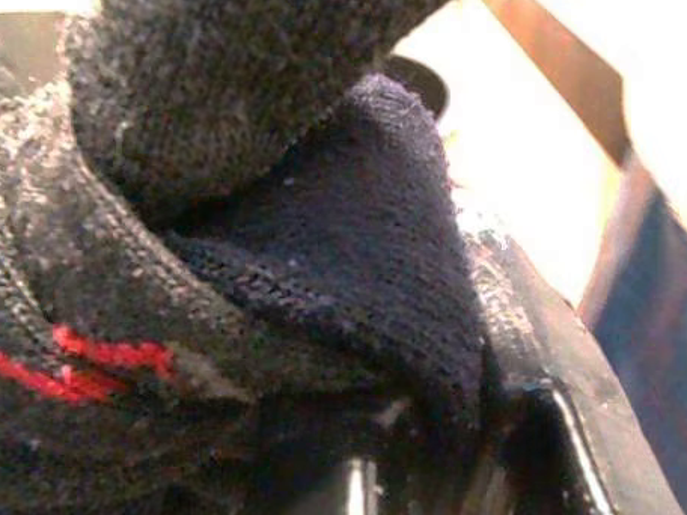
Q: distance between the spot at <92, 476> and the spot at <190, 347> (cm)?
2.1 cm
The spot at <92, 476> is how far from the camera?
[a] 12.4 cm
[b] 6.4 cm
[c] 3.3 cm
[b] 6.4 cm
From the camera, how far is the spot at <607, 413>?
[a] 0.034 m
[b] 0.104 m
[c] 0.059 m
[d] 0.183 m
[c] 0.059 m
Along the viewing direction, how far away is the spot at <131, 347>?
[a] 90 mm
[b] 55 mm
[b] 55 mm
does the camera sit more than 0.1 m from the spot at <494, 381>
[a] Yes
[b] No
[b] No
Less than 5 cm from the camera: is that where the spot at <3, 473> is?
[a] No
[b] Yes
[a] No
